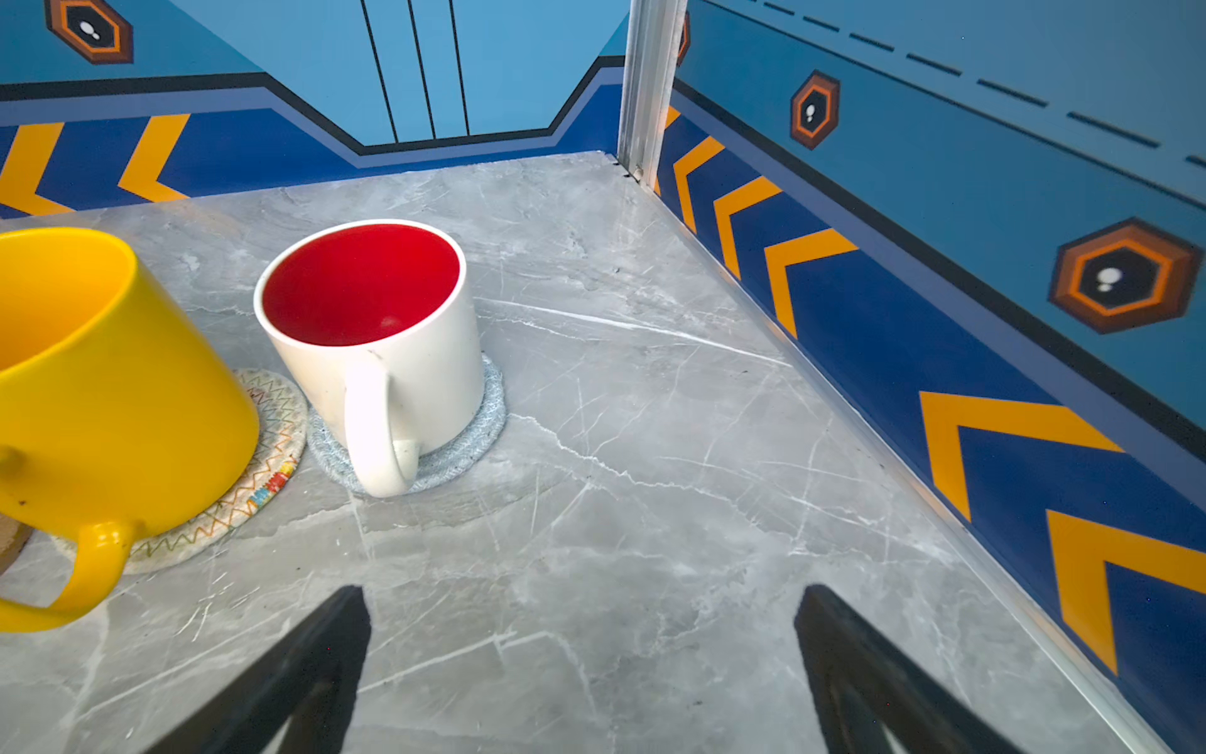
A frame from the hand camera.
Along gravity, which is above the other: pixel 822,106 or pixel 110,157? pixel 822,106
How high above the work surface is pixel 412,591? 0.0 inches
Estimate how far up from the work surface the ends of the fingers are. 4.0 inches
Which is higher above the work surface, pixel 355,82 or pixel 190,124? pixel 355,82
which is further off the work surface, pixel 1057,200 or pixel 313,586 pixel 1057,200
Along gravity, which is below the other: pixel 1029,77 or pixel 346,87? pixel 346,87
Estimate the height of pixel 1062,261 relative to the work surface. 3.9 inches
